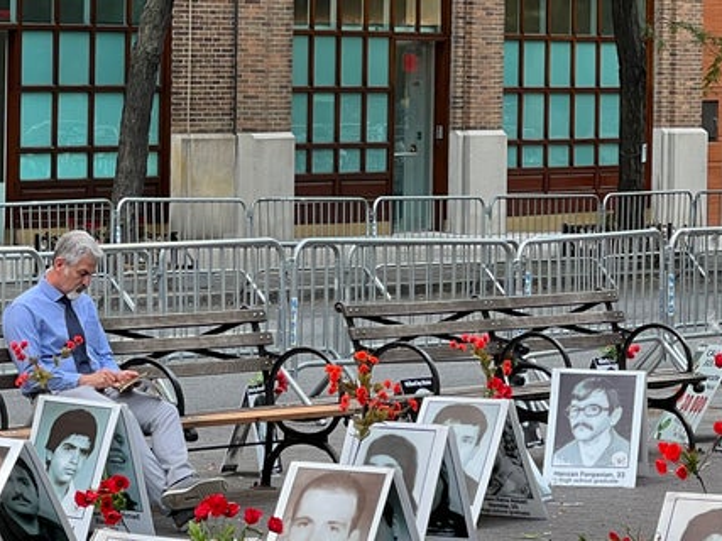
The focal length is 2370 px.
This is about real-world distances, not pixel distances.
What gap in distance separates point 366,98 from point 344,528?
2428 centimetres

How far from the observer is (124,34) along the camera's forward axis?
3008 cm

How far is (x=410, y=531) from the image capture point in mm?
9318

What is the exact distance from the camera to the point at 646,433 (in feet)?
42.4

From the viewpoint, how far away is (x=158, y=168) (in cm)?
3071

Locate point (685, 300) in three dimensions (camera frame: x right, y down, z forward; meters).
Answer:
(2.60, 0.24, 18.96)

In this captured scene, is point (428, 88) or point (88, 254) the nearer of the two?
point (88, 254)

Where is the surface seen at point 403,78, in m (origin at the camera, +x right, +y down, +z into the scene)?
(0.60, -2.74, 33.81)

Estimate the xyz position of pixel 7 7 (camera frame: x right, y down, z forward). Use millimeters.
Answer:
(-4285, -3189, 28873)

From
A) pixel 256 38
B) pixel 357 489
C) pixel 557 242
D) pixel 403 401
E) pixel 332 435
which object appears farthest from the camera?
pixel 256 38

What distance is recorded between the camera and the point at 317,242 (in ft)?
57.8

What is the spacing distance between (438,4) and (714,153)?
6.52 m

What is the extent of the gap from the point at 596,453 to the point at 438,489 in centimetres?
244

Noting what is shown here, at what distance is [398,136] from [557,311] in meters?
15.1

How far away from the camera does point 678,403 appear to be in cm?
1463

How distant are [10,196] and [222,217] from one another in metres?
2.61

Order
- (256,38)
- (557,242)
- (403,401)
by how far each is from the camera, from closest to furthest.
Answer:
1. (403,401)
2. (557,242)
3. (256,38)

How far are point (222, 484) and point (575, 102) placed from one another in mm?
25243

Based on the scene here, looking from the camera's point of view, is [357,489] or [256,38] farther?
[256,38]

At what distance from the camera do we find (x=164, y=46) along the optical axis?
3036cm

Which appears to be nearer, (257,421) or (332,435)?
(257,421)

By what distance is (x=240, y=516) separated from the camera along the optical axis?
11.6m

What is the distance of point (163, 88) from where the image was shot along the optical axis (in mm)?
30724
